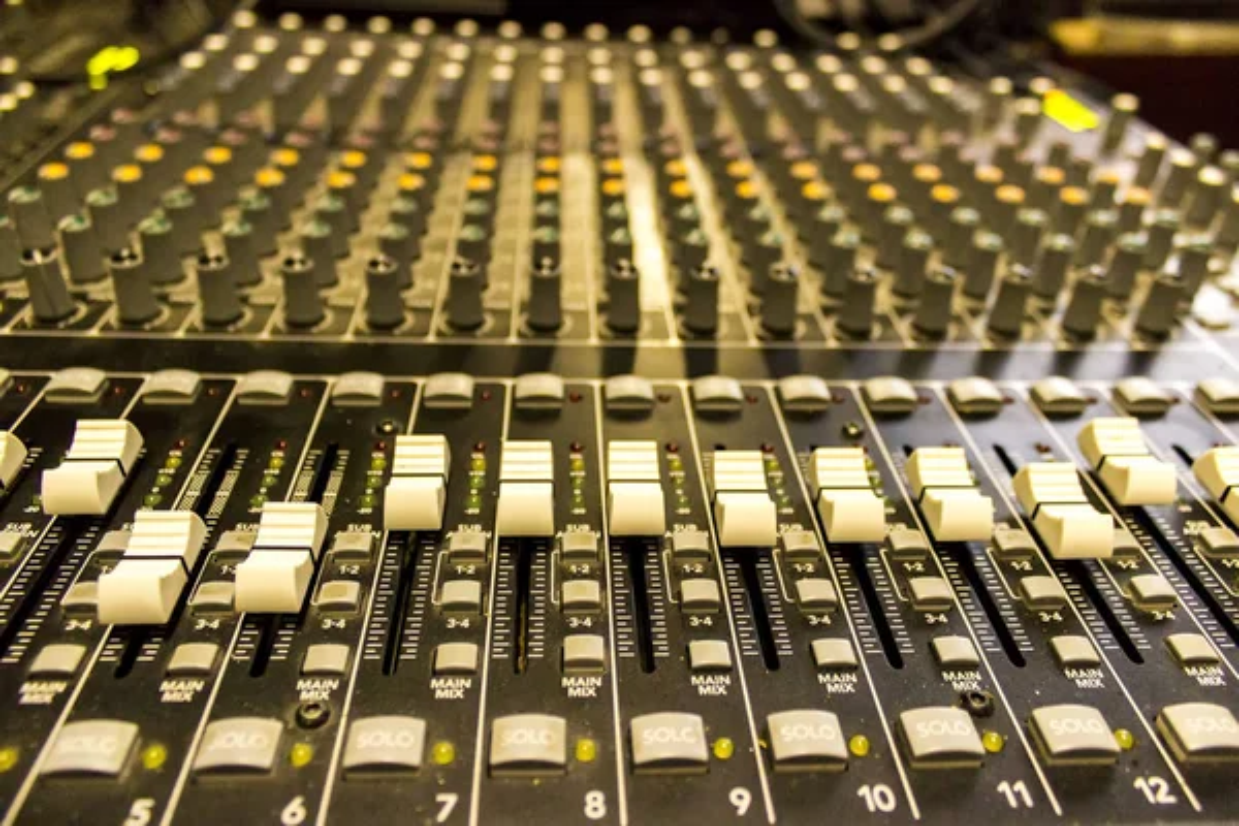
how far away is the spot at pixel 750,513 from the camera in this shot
7.9 in
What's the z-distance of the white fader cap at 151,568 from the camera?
7.3 in
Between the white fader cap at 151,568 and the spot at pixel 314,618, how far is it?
0.9 in
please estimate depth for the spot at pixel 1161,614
7.7 in
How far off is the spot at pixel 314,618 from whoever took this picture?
7.4 in
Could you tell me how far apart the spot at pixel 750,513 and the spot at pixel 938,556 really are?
1.2 in
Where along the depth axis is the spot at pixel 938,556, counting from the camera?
8.1 in
